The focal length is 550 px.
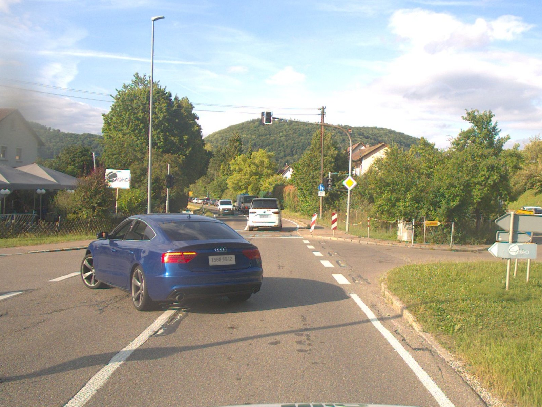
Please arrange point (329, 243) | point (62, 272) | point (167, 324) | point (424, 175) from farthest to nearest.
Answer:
point (424, 175), point (329, 243), point (62, 272), point (167, 324)

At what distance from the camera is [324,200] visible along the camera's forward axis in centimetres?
5329

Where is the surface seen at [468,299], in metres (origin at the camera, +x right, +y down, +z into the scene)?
(3.16, 1.47, 8.64)

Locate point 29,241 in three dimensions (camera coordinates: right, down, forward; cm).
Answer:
(-905, 138, 2097)

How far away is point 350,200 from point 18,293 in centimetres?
3589

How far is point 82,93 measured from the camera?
4414 centimetres

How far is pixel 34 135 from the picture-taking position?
54820 mm

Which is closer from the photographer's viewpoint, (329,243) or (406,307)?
(406,307)

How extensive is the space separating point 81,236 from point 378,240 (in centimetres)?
1335

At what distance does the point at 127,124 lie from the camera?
67790 millimetres

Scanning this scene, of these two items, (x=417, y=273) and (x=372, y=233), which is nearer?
(x=417, y=273)

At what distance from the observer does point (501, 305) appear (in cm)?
848

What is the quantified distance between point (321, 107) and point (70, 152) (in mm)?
22697

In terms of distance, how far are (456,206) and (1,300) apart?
2159cm

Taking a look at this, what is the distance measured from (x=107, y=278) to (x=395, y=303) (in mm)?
5090

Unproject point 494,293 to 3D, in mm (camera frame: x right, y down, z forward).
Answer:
(4018, 1546, 9696)

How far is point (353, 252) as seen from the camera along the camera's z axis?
1923 cm

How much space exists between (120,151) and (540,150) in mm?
57864

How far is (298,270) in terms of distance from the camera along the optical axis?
13337 mm

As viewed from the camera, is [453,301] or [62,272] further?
[62,272]

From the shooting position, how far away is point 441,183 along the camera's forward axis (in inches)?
1009

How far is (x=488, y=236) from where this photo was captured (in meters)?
27.4

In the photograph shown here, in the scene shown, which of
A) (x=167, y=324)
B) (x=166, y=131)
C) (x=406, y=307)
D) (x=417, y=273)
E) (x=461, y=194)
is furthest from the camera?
(x=166, y=131)
